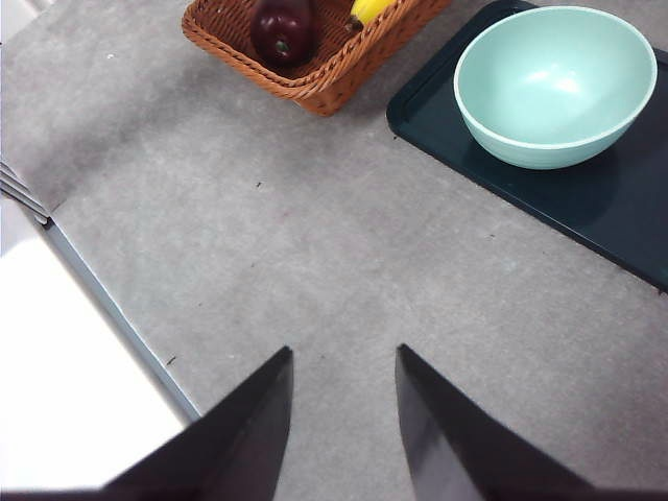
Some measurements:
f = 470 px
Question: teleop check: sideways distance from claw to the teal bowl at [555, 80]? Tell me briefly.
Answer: It's 16.2 centimeters to the right.

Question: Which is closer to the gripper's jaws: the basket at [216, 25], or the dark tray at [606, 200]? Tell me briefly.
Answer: The dark tray is the closer one.

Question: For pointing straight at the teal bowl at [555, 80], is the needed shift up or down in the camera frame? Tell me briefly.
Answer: Up from the camera's view.

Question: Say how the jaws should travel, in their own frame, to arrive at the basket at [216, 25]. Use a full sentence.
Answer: You'd move 12.0 centimeters to the left, 10.8 centimeters up and 39.2 centimeters forward.

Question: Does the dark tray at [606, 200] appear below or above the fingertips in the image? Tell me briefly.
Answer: The dark tray at [606, 200] appears above the fingertips in the image.

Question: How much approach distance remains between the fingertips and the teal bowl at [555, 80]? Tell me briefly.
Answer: Something like 27.6 centimeters.

